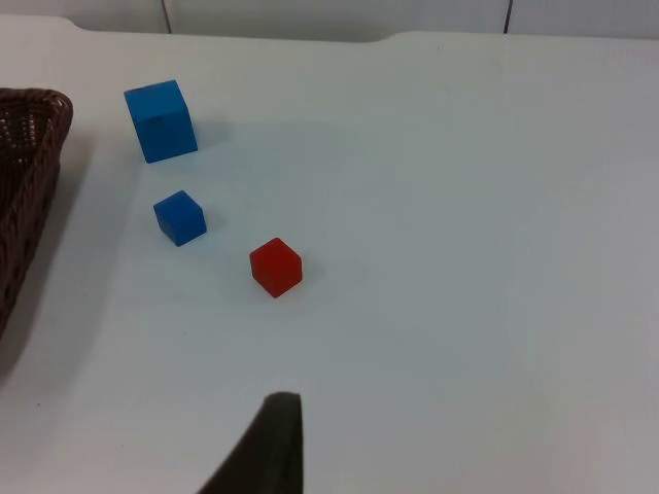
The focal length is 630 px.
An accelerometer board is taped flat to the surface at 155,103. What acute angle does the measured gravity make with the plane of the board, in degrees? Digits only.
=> 90
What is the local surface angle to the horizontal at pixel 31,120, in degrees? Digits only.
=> 68
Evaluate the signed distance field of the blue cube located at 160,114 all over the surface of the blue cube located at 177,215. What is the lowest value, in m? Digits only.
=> 0.085
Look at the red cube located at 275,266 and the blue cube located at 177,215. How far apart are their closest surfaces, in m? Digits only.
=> 0.067
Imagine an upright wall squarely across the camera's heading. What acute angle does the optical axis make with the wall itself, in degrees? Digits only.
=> 42
